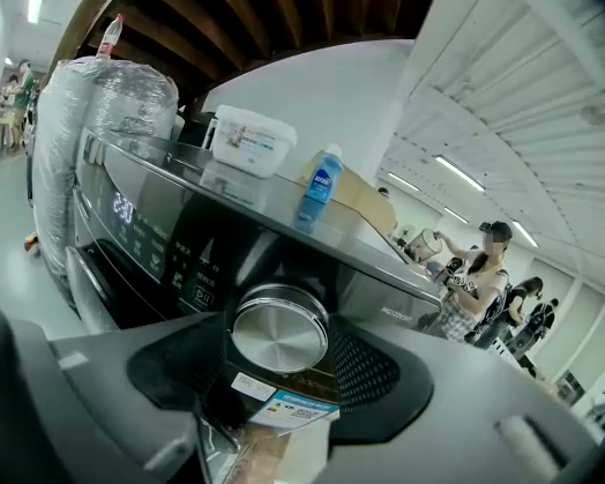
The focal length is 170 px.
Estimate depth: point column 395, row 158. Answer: 178.1 inches.
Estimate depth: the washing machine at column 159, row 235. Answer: 4.4 inches.
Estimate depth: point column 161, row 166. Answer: 4.1 inches.
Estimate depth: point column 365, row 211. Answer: 33.5 inches.
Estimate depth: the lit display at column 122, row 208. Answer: 4.4 inches.
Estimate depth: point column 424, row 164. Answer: 148.9 inches.
